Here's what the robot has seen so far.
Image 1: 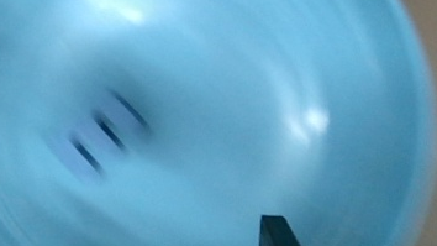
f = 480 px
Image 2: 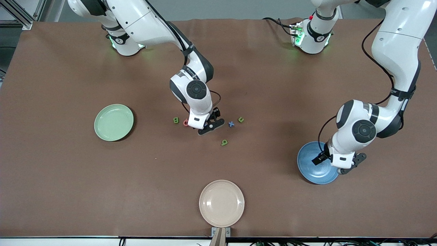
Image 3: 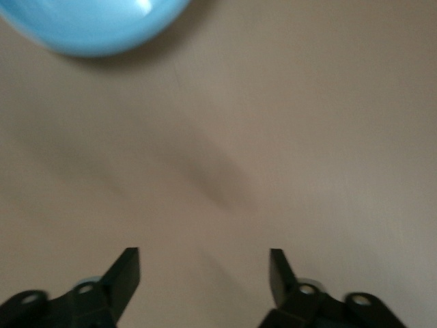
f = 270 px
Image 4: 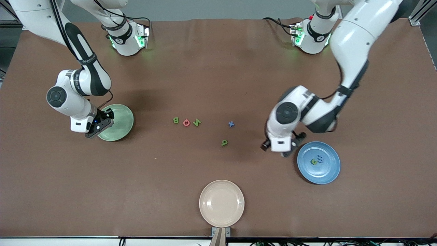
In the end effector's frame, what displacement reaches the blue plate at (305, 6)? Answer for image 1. The move is 7.1 cm right, 8.1 cm up and 2.8 cm forward.
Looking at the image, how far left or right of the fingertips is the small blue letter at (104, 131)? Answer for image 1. Approximately 0.8 cm left.
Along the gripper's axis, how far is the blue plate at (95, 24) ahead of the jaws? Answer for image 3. About 6.3 cm, forward only.
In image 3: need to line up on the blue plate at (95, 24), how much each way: Correction is 9.0 cm left and 17.3 cm up.
